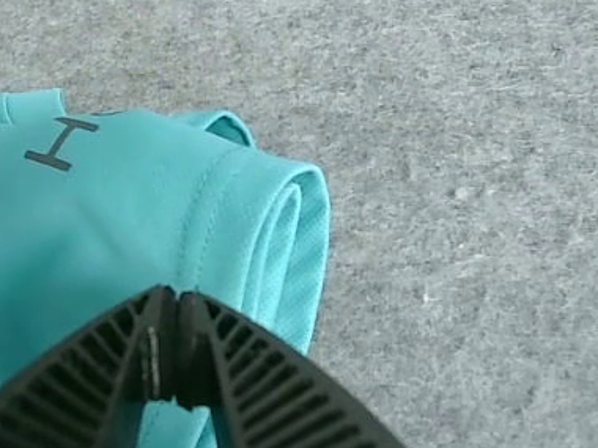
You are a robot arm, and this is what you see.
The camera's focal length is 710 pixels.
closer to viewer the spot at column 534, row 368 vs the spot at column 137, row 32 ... The spot at column 534, row 368.
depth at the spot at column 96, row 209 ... 17.2cm.
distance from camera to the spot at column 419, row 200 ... 22.4cm.
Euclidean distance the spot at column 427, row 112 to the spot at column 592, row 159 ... 5.3cm.
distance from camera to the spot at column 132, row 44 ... 26.6cm.
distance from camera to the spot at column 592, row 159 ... 22.6cm.
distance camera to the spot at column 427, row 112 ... 23.9cm.
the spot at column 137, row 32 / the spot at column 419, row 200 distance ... 12.9cm.
